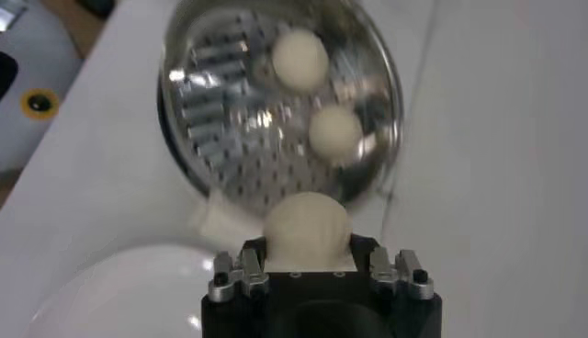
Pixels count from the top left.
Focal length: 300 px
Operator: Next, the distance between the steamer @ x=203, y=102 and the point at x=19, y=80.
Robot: Looks like 78.0 centimeters.
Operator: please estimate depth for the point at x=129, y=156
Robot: Estimated at 44.8 centimeters.
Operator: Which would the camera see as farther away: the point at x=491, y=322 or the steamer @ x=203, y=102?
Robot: It's the point at x=491, y=322.
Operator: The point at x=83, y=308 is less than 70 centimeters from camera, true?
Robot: yes
